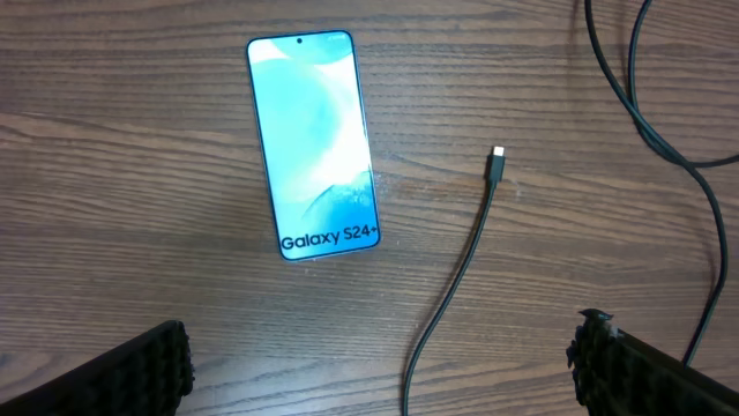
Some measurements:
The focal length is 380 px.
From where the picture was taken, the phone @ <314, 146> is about 267mm away.
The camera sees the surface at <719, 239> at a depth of 319mm.
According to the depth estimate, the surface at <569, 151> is 306mm from the camera.
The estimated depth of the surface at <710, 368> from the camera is 349mm.
